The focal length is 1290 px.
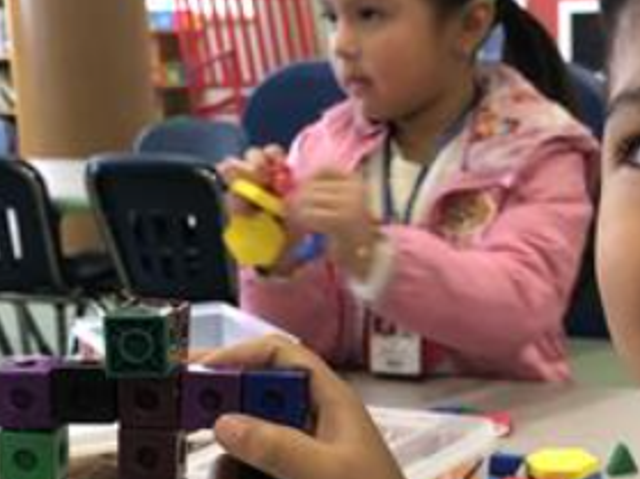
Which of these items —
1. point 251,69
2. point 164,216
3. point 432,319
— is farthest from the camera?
point 251,69

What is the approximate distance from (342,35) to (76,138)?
299cm

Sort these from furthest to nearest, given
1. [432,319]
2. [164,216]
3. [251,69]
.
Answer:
[251,69] > [164,216] > [432,319]

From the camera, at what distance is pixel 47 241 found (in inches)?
114

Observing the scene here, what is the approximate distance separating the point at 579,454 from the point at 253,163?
0.41 m

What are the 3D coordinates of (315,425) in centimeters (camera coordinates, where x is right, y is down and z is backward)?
(0, 8, -58)

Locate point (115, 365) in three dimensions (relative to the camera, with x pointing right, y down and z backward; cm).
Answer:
(-8, 5, -51)

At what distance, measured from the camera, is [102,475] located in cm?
74

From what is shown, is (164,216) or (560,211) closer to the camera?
(560,211)

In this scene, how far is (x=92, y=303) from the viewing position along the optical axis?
3.01 metres

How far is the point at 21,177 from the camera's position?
2797mm

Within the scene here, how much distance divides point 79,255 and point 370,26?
199 cm

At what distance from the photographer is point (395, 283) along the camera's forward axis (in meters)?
1.28

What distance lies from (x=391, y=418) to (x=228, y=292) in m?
1.61

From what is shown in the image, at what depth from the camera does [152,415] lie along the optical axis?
0.51 metres

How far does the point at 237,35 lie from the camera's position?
7.29 metres

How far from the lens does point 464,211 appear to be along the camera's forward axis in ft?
4.80

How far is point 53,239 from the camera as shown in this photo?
2889 millimetres

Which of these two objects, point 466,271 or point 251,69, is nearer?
point 466,271

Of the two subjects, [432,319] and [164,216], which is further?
[164,216]

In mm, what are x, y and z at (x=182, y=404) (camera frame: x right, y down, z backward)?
(-54, 65, -514)

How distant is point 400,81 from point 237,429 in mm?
984

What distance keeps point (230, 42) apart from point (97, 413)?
6885mm
